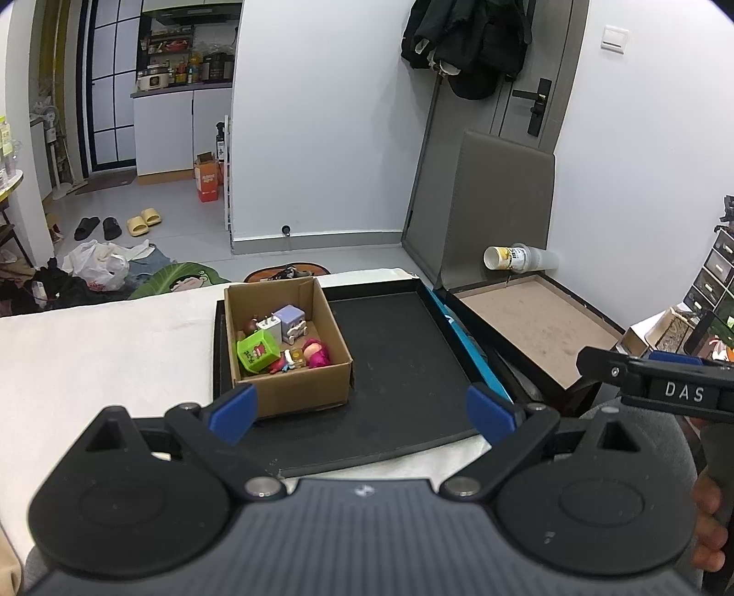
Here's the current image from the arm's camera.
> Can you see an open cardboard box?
Yes
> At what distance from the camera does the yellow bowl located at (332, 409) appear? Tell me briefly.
This photo doesn't show any yellow bowl.
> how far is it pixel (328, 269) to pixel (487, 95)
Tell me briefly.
Approximately 109.2 centimeters.
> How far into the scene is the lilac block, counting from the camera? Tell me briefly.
57.1 centimeters.
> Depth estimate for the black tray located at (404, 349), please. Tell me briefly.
Depth: 62.4 centimeters.
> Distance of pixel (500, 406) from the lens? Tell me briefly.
Maybe 10.1 centimeters.
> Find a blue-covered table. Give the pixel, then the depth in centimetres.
This image doesn't seem to have a blue-covered table in it.
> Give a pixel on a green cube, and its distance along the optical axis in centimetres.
(258, 351), 49.9 centimeters
